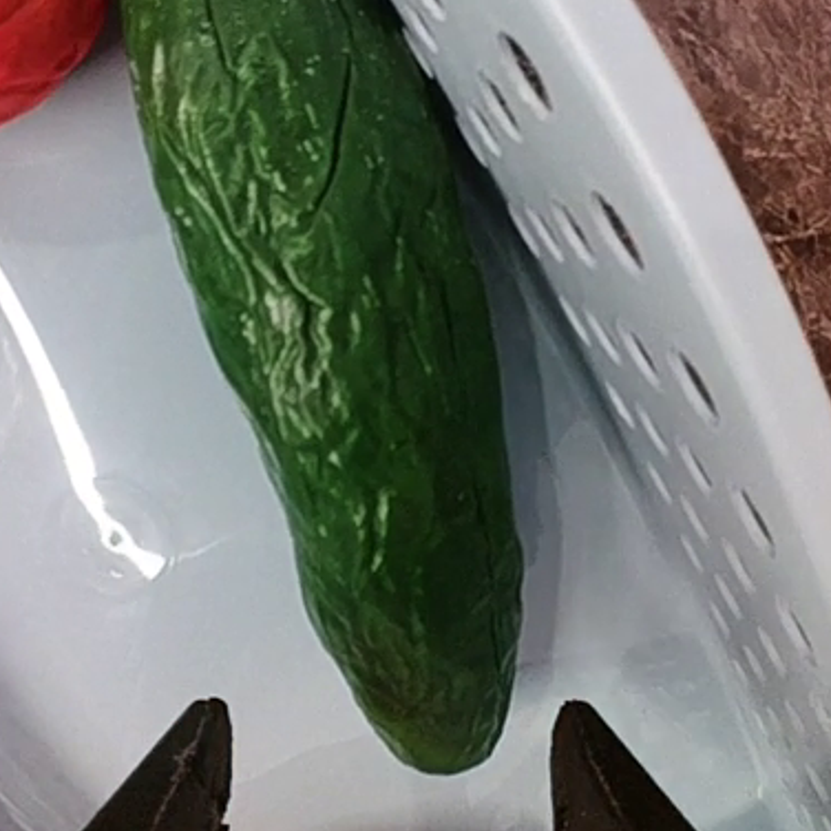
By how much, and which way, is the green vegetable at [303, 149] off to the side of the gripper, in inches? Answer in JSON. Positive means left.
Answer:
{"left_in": 0.4}
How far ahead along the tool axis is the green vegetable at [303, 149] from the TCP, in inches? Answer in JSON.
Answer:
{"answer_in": 1.2}
